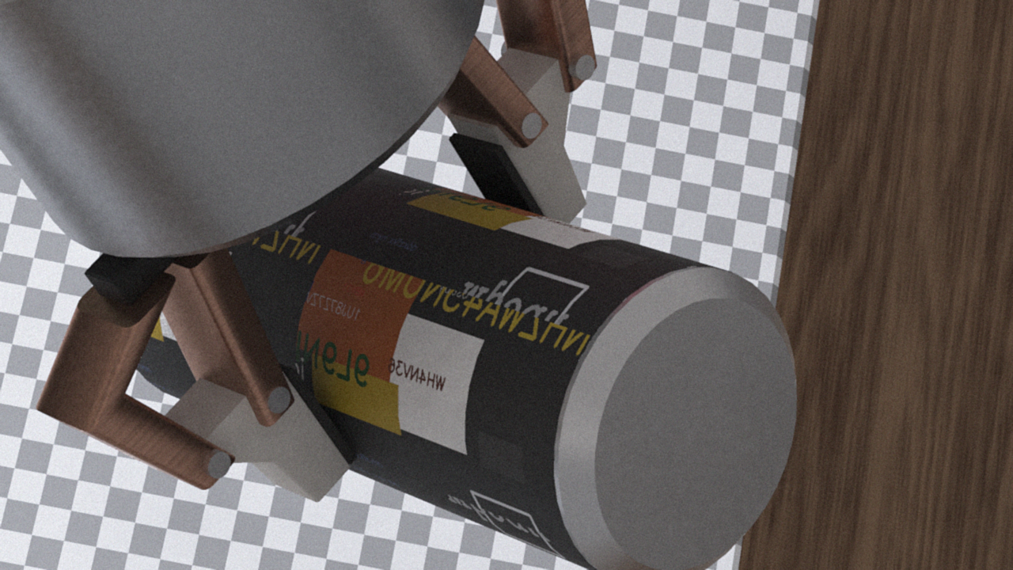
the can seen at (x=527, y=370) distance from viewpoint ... 47.9 cm
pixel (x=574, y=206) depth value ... 54.2 cm
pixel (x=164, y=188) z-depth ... 46.2 cm
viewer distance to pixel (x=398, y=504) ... 83.2 cm
